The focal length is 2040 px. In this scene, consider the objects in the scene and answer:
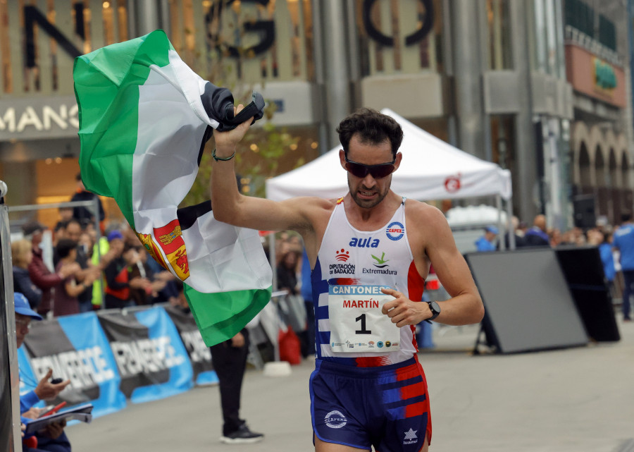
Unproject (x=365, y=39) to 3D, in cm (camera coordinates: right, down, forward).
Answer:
(156, -605, 6625)

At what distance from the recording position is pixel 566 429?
57.9 feet

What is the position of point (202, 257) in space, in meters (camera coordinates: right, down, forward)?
(-0.53, 0.15, 9.47)

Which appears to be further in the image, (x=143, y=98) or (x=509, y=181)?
(x=509, y=181)

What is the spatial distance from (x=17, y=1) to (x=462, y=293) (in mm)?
56241

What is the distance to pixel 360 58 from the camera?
66.1 m

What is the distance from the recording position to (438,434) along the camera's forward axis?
1766 centimetres

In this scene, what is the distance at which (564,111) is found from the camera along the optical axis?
242 feet

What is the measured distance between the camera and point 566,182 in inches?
2985

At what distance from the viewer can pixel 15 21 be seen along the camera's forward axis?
63437mm

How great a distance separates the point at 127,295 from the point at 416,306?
17136 millimetres

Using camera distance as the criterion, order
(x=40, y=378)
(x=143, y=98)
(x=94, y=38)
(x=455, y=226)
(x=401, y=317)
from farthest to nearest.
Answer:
(x=94, y=38), (x=455, y=226), (x=40, y=378), (x=143, y=98), (x=401, y=317)

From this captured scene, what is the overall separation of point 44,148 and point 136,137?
55202 mm

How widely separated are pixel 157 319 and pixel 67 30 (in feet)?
131

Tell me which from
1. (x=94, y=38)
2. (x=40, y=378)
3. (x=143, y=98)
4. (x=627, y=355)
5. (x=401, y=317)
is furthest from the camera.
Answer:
(x=94, y=38)

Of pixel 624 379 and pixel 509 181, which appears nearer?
pixel 624 379

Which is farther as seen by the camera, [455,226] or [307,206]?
[455,226]

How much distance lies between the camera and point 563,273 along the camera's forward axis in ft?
102

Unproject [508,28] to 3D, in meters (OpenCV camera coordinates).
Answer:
(6.32, -6.52, 67.50)

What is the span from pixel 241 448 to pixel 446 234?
8988 millimetres

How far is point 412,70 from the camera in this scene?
217ft

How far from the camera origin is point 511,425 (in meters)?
18.2

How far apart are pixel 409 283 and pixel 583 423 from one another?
981 cm
